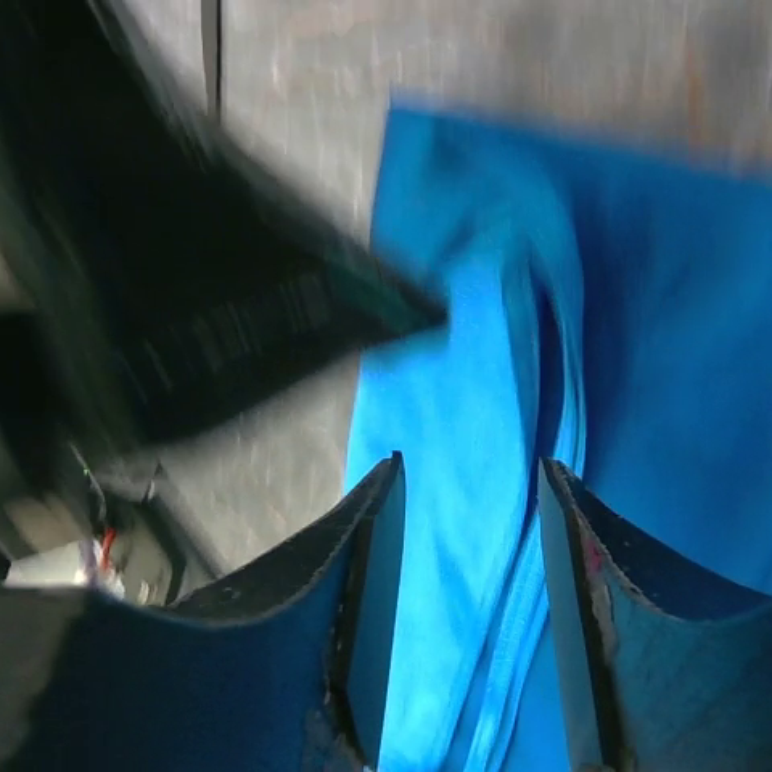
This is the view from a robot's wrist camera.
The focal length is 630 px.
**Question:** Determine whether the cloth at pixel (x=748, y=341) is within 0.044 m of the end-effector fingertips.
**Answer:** no

